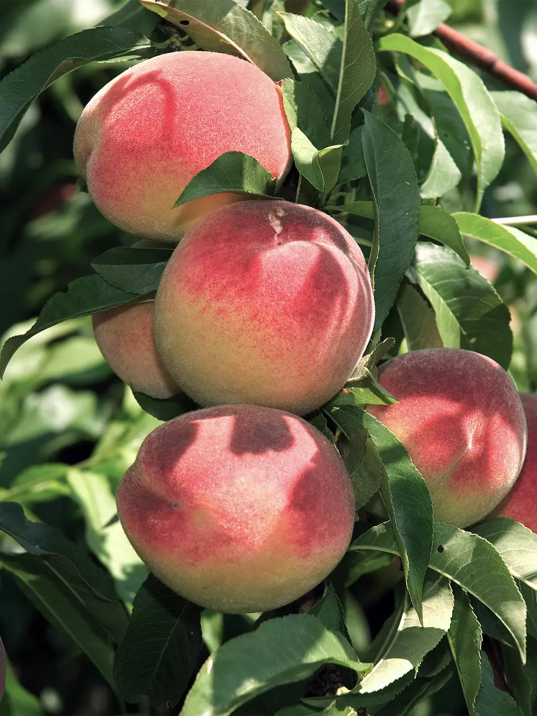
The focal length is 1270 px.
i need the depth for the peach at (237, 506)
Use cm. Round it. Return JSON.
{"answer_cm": 38}
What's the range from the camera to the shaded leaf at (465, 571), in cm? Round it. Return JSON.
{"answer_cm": 41}
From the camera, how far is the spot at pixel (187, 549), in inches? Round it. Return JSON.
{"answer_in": 15}
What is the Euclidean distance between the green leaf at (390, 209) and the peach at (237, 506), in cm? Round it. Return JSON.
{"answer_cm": 13}
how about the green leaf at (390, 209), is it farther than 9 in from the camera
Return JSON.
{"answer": true}
